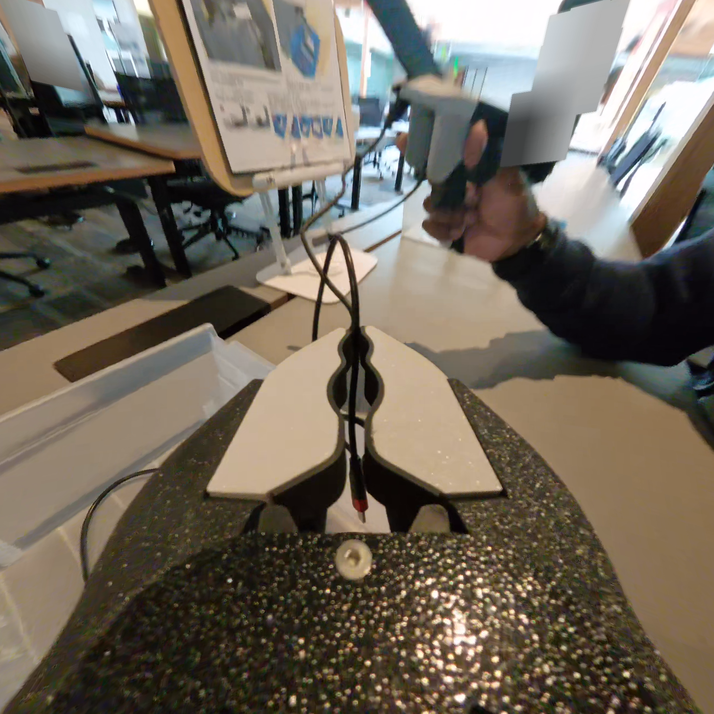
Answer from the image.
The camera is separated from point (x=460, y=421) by 3.1 inches.
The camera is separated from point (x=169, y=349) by 9.5 inches.
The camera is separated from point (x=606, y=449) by 13.0 inches.
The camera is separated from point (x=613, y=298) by 13.6 inches.
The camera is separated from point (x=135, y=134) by 61.9 inches.
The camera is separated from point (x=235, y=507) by 2.4 inches.
